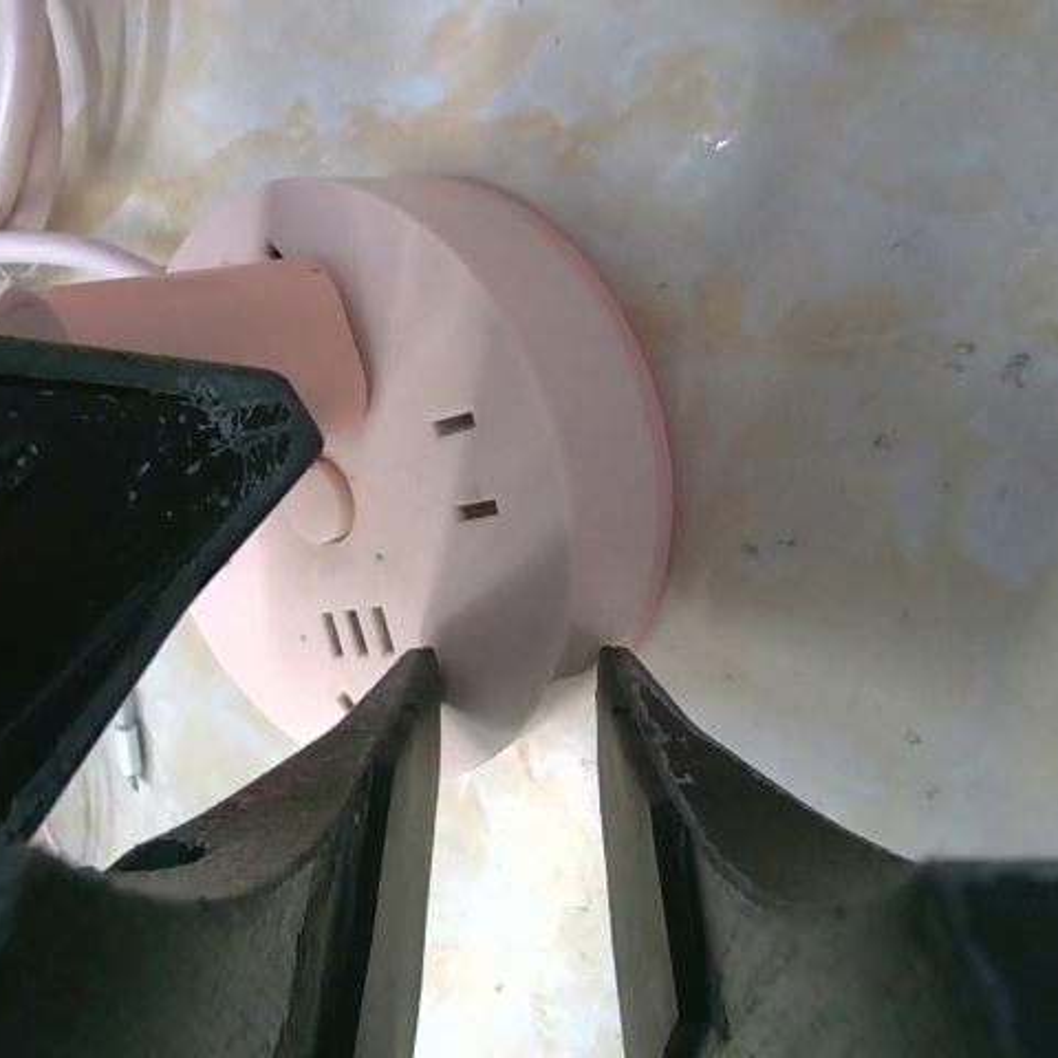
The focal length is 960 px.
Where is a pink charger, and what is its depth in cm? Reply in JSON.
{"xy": [466, 538], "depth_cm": 13.9}
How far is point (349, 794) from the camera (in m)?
0.088
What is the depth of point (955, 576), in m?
0.129
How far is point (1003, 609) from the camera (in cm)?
12.7
